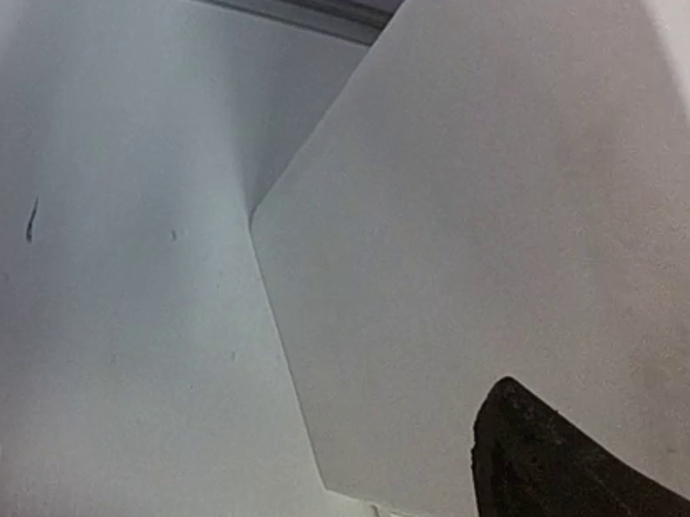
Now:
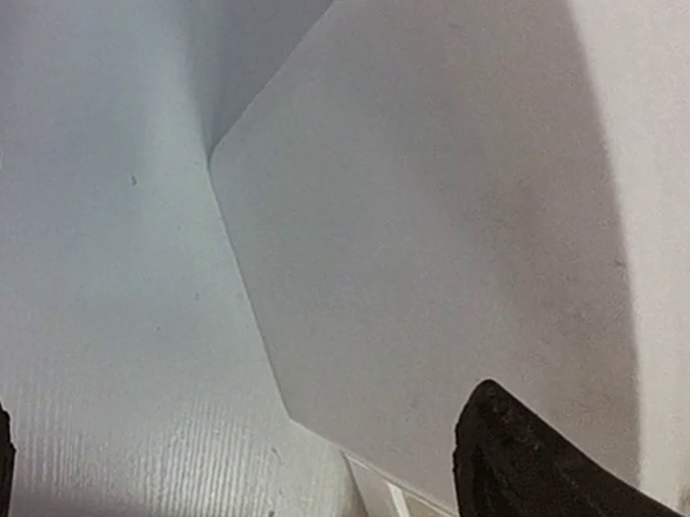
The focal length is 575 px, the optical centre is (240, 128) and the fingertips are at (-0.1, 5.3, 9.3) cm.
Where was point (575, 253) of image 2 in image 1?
[655, 179]
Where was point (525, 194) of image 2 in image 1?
[597, 137]
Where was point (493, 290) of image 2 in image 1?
[571, 254]
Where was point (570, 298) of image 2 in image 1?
[653, 233]
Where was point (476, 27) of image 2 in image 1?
out of view
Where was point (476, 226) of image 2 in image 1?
[550, 190]
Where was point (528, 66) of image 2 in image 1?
[590, 12]
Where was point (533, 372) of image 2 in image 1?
[621, 330]
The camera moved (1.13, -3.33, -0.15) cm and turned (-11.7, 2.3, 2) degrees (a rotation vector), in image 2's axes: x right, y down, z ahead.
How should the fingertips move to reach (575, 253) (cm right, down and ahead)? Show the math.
Match in image 1: (655, 179)
Lens distortion: significant, but it mostly cancels in the depth
Corrected for the turn = (655, 179) rotated by (11.7, -2.3, -2) degrees = (622, 48)
Parallax in y = 48 - 253 = -205 px
Pixels from centre = 48 - 128 = -80 px
Depth = (focal length * move down - pixels from centre * move ahead) / parallax = (575 * (-3.33) - (-80) * (-0.15)) / (-205) = (-1914.75 - 12) / (-205) = -1926.75 / (-205) = 9.4 cm
Right of the camera: about 6.3 cm
Down from the camera: about 2.4 cm
From the fingertips = (right, down, depth) - fingertips = (6.3, 2.4, 9.4) - (-0.1, 5.3, 9.3) = (6.4, -2.9, 0.1) cm
Between the fingers? no
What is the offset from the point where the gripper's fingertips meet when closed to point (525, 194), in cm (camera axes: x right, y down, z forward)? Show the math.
Match in image 1: (597, 137)
Lens distortion: significant, but it mostly cancels in the depth
Corrected for the turn = (597, 137) rotated by (11.7, -2.3, -2) degrees = (570, 7)
Parallax in y = 7 - 194 = -187 px
Pixels from centre = 7 - 128 = -121 px
Depth = (focal length * move down - pixels from centre * move ahead) / parallax = (575 * (-3.33) - (-121) * (-0.15)) / (-187) = (-1914.75 - 18.15) / (-187) = -1932.9 / (-187) = 10.3 cm
Right of the camera: about 5.6 cm
Down from the camera: about 1.3 cm
From the fingertips = (right, down, depth) - fingertips = (5.6, 1.3, 10.3) - (-0.1, 5.3, 9.3) = (5.7, -4.0, 1.0) cm
Between the fingers? no
